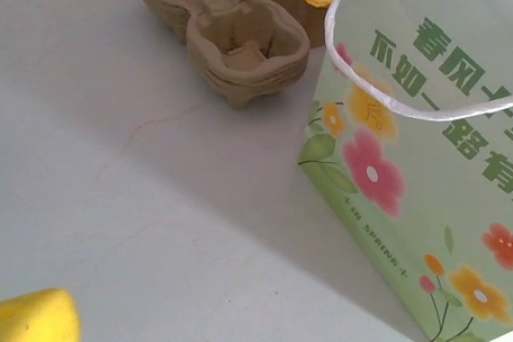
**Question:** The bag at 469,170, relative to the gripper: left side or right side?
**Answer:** right

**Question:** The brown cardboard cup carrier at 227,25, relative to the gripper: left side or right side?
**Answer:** left

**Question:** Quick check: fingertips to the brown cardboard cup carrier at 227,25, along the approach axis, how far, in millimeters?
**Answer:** 380

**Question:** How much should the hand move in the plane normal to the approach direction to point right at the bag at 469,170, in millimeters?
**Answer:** right: 93, down: 41

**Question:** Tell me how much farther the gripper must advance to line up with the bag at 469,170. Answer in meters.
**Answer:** 0.14

